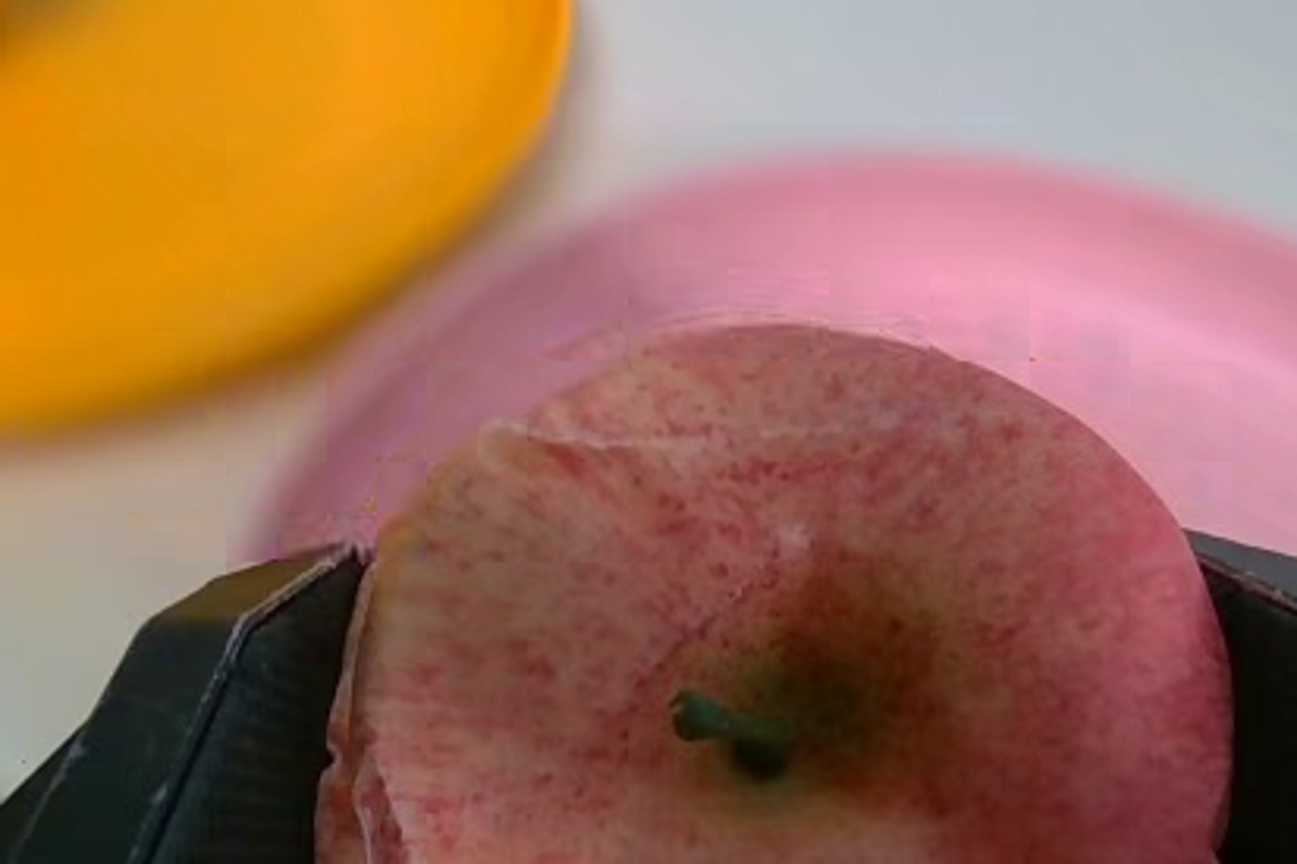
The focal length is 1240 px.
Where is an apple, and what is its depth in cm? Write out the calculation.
Pixel: (777, 780)
Edge pixels: (321, 794), (1226, 794)
Span in pixels = 1226 - 321 = 905 px
True span: about 5.6 cm
Distance from the camera = focal length * true span / span in pixels = 1240 * 5.6 / 905 = 7.7 cm
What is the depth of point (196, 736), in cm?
6.7
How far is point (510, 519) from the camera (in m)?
0.09
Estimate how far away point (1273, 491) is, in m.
0.18
